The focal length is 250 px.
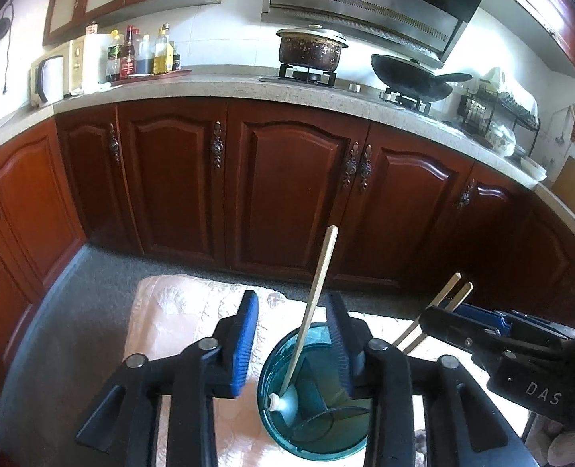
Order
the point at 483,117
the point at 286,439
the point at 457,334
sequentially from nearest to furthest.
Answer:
1. the point at 457,334
2. the point at 286,439
3. the point at 483,117

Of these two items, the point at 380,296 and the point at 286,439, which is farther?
the point at 380,296

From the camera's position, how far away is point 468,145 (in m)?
0.58

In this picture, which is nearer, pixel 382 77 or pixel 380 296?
pixel 382 77

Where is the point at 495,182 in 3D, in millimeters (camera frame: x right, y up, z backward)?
(758, 197, -645)

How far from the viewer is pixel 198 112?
61.4cm

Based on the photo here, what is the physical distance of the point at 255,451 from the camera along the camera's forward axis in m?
0.20

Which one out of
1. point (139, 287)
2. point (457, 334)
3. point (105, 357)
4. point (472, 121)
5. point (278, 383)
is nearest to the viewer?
point (457, 334)

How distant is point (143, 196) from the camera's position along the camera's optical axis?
2.622 ft

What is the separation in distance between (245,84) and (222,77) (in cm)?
21.6

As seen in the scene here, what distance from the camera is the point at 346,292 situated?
3.420 feet

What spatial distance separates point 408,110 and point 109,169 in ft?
3.51

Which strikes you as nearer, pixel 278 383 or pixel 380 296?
pixel 278 383

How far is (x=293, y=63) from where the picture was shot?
2.266 ft

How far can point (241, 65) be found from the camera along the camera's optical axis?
0.96 meters

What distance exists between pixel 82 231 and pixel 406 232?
57.71 inches

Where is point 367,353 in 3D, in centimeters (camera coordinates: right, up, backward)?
(2.8, -4.2, -7.6)

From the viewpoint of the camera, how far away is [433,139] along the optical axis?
58.9 centimetres

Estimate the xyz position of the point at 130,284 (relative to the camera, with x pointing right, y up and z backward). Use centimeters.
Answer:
(-71.1, -22.4, -92.6)

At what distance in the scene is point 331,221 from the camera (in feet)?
2.68

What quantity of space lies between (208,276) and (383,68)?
3.589 ft

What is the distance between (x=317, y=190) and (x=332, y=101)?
0.28 metres

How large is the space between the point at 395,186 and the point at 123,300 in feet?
3.77
